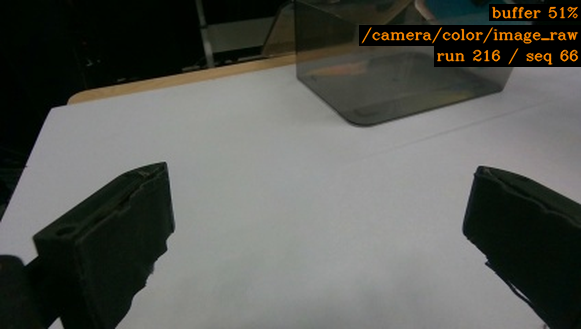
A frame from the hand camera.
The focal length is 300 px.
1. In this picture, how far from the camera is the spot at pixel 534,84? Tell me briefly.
The depth is 382 mm.
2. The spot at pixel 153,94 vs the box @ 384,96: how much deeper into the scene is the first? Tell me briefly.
It's 98 mm deeper.
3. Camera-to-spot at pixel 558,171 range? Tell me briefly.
248 mm or so.
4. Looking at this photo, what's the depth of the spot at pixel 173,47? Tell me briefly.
I'd say 1549 mm.
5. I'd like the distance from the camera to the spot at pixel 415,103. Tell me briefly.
315 mm from the camera.
